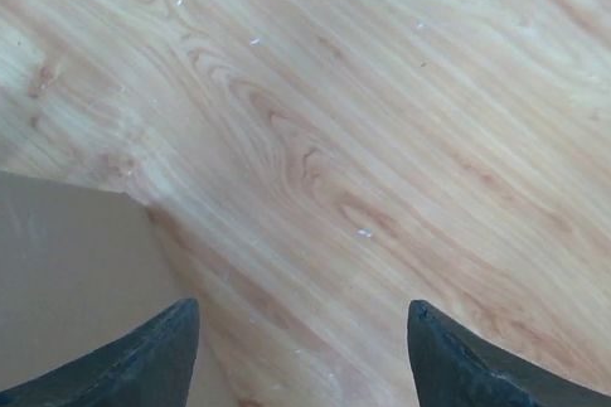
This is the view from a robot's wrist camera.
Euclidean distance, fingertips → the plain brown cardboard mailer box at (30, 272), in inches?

4.3 in

